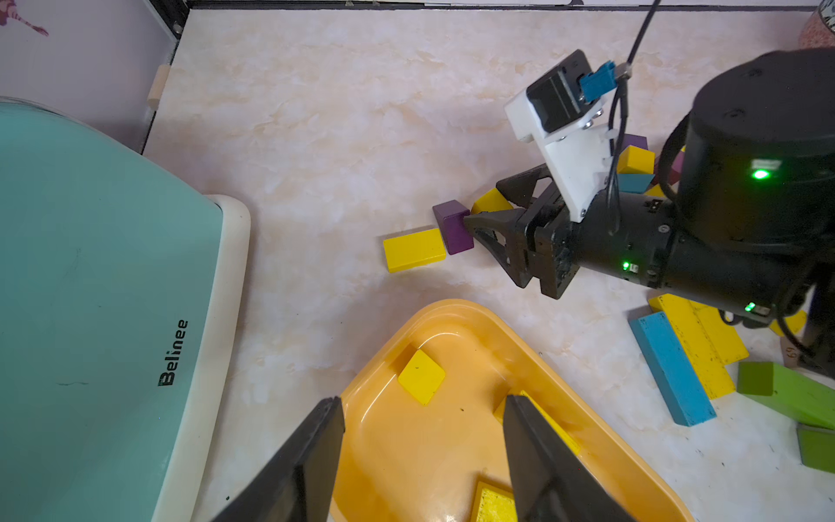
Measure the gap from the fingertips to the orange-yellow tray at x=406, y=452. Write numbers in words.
Nineteen centimetres.
